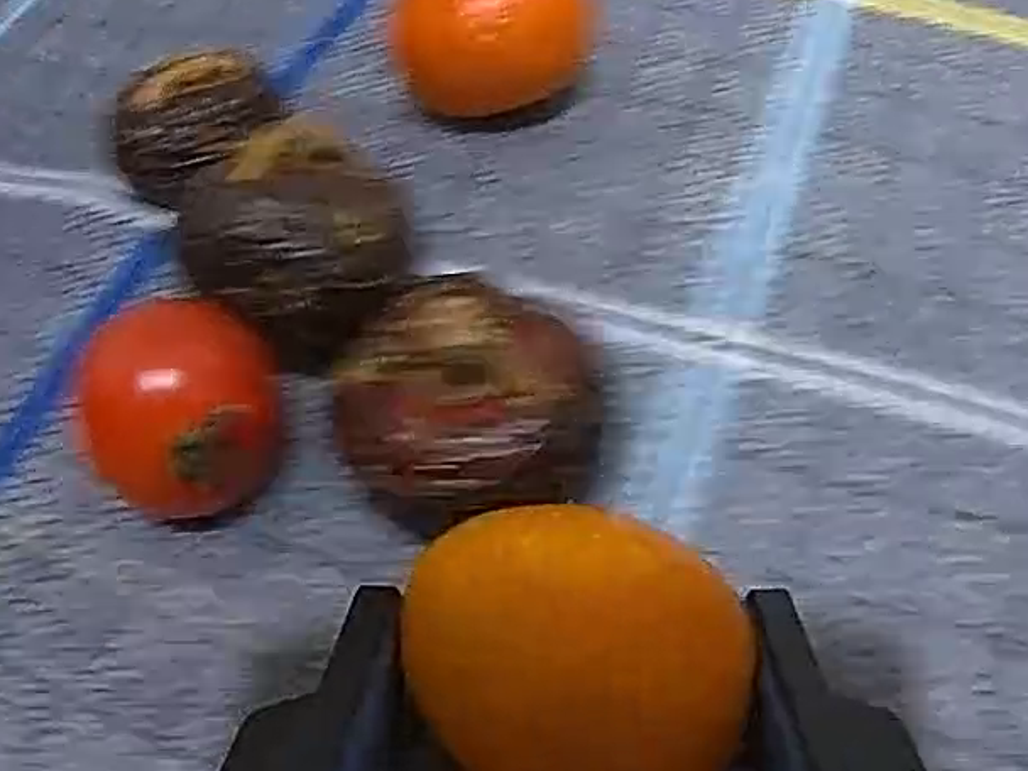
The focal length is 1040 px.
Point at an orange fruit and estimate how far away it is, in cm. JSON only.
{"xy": [577, 661], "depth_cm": 9.4}
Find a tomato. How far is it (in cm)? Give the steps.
Location: (174, 403)
Edge pixels: (161, 299), (194, 525)
Size in the image = √((194 - 161)² + (525 - 299)²) = 228 px
Real size ≈ 3.1 cm
Distance = focal length × real size / size in the image = 1040 × 3.1 / 228 = 14.1 cm
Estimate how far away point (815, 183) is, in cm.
18.4
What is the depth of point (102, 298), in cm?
17.5
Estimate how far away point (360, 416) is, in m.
0.13
